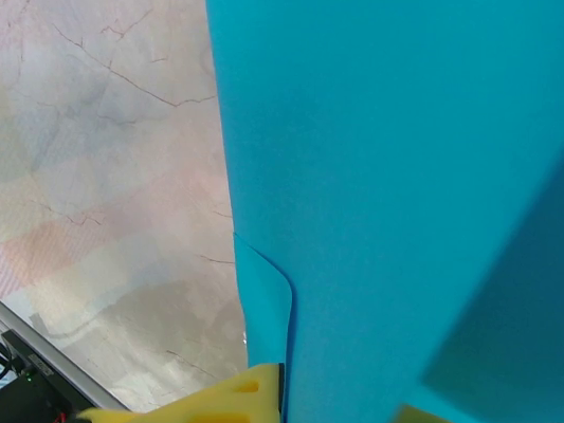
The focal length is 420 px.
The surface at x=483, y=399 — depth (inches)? 3.3 inches from the camera.
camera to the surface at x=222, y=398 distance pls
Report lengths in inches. Maybe 2.8 inches.
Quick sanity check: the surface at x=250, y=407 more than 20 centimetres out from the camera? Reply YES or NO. NO
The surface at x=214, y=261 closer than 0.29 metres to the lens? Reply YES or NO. YES
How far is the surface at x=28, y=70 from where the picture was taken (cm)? Roughly 16.3 centimetres from the viewpoint.
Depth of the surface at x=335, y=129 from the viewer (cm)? 8.1 centimetres or so.
